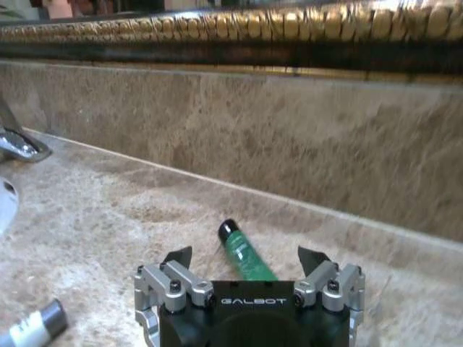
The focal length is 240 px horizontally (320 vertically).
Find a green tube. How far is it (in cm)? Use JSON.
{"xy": [241, 253], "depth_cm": 23.9}
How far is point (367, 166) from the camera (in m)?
0.26
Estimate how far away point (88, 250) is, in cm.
28.5
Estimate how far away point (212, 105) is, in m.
0.32
